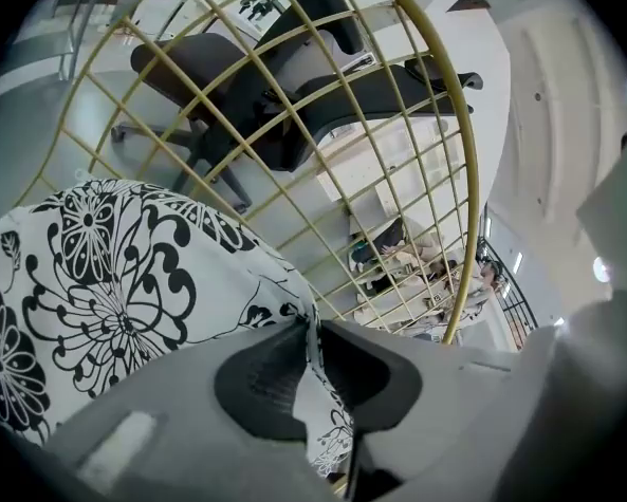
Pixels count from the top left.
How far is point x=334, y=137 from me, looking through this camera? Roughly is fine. roughly 1.4 meters
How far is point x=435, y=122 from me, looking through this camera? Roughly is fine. roughly 1.4 meters
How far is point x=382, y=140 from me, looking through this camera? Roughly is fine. roughly 1.7 meters
